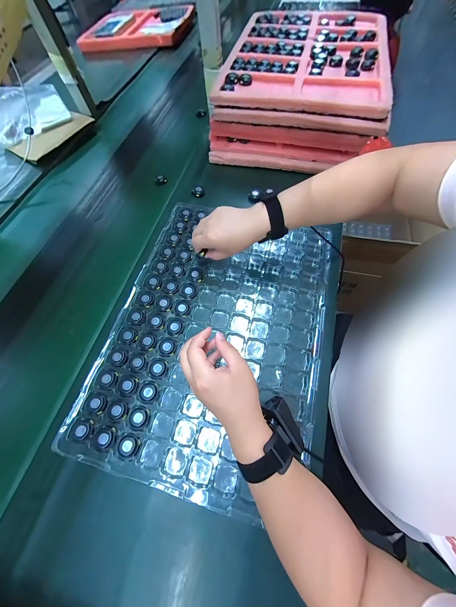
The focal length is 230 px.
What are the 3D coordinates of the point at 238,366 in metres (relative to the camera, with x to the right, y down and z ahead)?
(0.013, 0.076, 0.270)

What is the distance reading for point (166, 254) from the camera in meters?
0.47

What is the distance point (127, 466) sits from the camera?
1.028 ft

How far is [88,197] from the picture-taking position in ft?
2.12

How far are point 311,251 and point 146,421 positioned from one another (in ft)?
1.43

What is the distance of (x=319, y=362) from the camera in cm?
37.4

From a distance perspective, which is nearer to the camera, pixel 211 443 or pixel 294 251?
pixel 211 443

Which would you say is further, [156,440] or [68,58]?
[68,58]

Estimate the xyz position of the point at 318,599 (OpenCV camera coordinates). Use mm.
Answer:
(90, 296, 224)

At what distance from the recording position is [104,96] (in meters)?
1.24

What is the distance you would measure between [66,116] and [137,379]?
91.8 centimetres

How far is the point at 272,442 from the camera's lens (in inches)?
10.18

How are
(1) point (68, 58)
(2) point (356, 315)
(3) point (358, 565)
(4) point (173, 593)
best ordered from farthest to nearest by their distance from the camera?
(2) point (356, 315)
(1) point (68, 58)
(4) point (173, 593)
(3) point (358, 565)

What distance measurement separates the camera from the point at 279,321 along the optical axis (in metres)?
0.41

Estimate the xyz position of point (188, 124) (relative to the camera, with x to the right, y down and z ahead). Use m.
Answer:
(-0.131, -0.596, 0.748)

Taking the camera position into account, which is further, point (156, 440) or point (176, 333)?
point (176, 333)

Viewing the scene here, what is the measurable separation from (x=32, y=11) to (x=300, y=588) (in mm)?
1227

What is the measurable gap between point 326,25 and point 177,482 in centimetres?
115.7

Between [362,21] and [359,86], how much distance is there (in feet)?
1.23

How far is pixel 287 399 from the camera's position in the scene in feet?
1.17

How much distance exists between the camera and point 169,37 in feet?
3.33

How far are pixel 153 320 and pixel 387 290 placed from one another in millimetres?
963

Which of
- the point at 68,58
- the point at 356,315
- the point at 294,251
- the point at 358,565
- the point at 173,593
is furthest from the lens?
the point at 356,315
